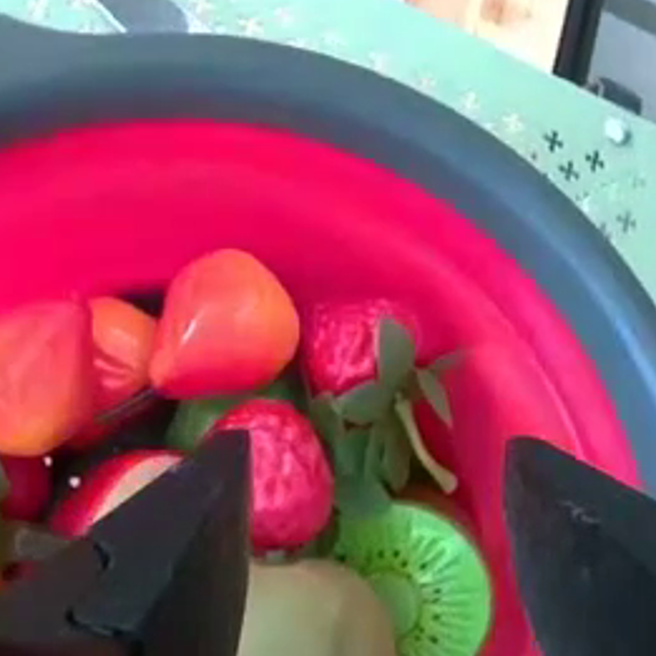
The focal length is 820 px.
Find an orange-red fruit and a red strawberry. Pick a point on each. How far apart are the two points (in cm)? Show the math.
Orange-red fruit: pixel (229, 317), depth ≈ 17.4 cm
Red strawberry: pixel (290, 478), depth ≈ 16.5 cm
Offset in the image plane ≈ 3.5 cm
Depth offset = 17.4 - 16.5 = 0.9 cm
Straight-line distance = √(offset in the image plane² + depth offset²) = √(3.5² + 0.9²) = 3.6 cm
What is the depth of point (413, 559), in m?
0.176
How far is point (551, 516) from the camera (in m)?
0.086
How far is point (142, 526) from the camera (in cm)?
7.6
